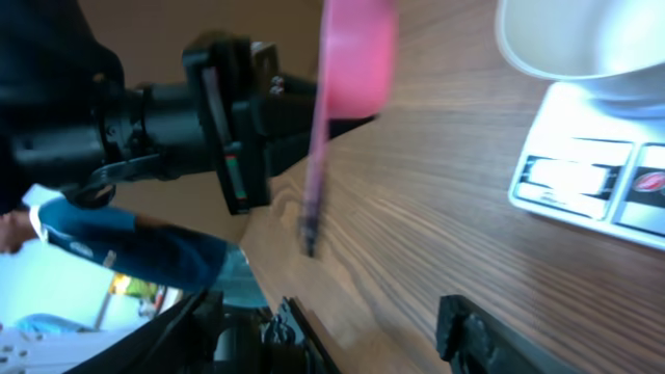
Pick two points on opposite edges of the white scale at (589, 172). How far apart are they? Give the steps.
Actual size ≈ 7.8 cm
Edges: (584, 226), (617, 118)
Apparent size = √((617 − 584)² + (226 − 118)²) = 113 px
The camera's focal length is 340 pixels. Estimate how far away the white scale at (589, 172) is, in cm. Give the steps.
Distance = focal length × actual size ÷ apparent size = 340 × 7.8 ÷ 113 = 23.5 cm
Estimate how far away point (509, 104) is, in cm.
33.8
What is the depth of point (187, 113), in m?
0.179
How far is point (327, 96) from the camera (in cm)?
17.2
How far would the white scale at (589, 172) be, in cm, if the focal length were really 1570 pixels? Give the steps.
Distance = focal length × actual size ÷ apparent size = 1570 × 7.8 ÷ 113 = 108.4 cm
